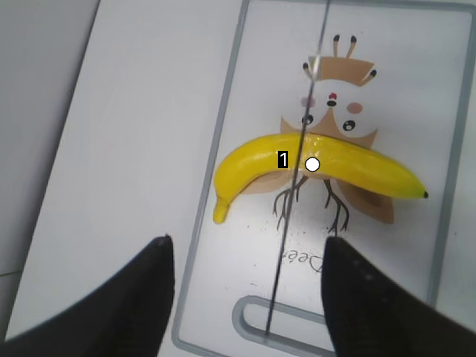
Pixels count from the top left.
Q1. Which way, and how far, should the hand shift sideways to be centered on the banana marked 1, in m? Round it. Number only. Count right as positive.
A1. +0.06

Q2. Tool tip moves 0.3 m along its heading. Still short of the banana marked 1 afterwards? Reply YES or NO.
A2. NO

